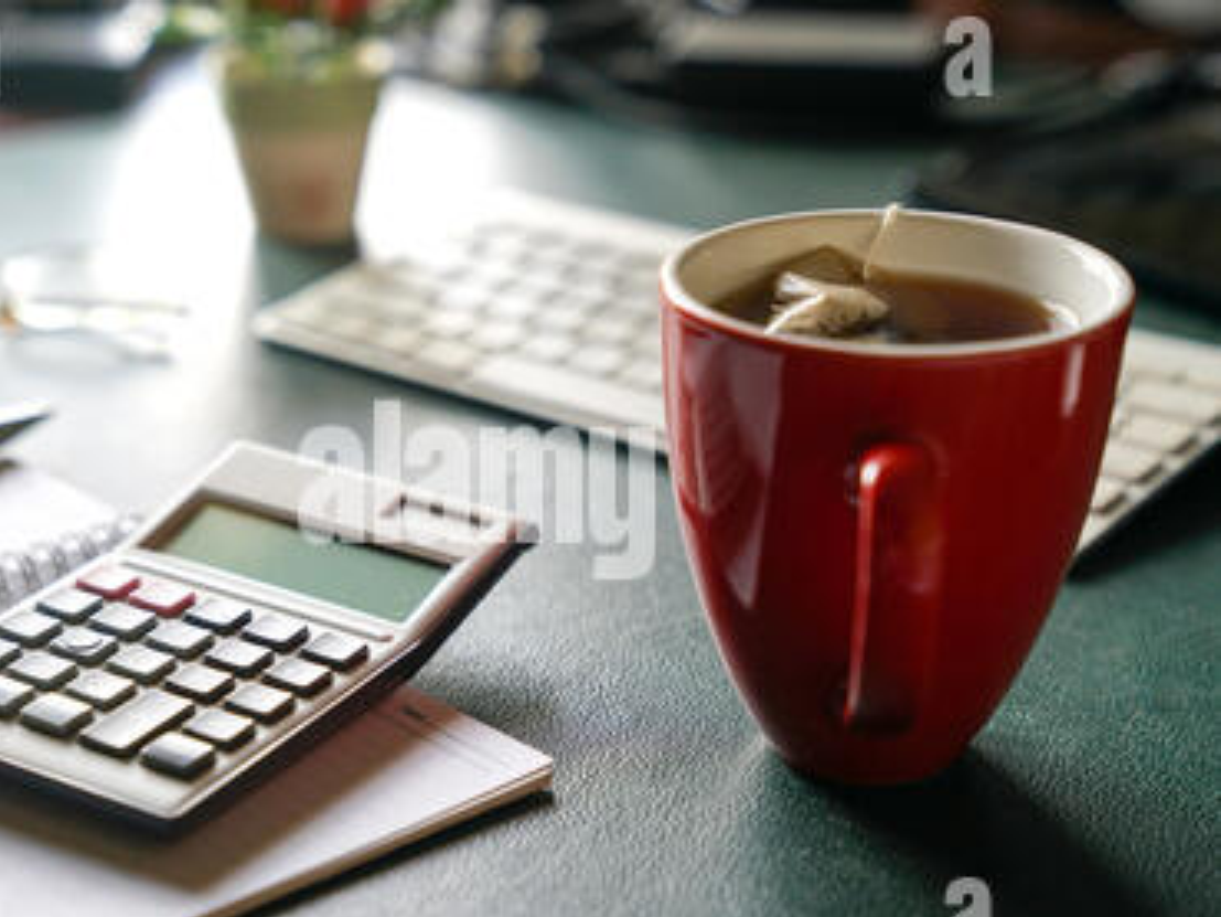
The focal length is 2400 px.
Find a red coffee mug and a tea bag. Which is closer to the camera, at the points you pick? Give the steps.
Red coffee mug: at (881, 484), depth ≈ 42.6 cm
Tea bag: at (828, 292), depth ≈ 47.0 cm
Comparison: 42.6 < 47.0
Closer: red coffee mug
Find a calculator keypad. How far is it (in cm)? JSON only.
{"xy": [143, 670], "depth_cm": 48.0}
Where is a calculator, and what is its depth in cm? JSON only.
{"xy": [206, 637], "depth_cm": 49.1}
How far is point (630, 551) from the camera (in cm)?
57.7
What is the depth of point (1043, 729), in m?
0.499
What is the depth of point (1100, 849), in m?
0.465
